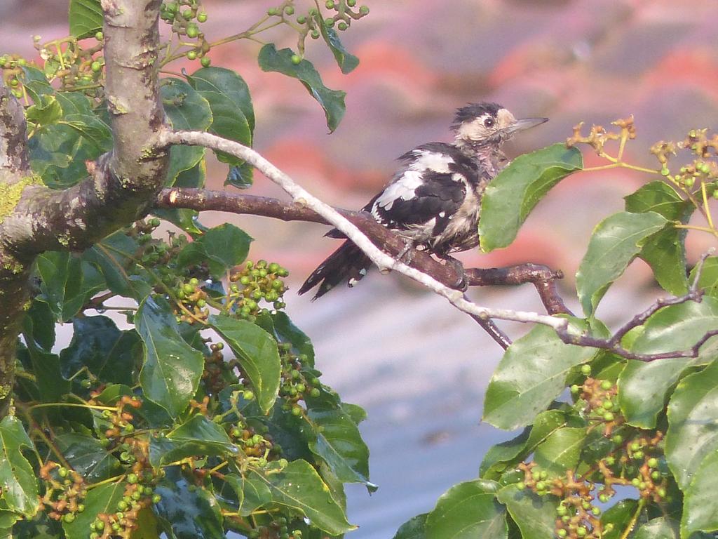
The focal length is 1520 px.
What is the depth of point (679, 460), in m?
0.611
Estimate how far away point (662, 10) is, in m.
1.017
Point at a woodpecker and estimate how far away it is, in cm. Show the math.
Pixel: (432, 193)
Opposite edges: (314, 299), (546, 118)
Size in the image = √((546 − 314)² + (299 − 118)²) = 294 px
True size ≈ 20.0 cm
Distance from the camera = focal length × true size / size in the image = 1520 × 20.0 / 294 = 103.4 cm
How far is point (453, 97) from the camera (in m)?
1.132
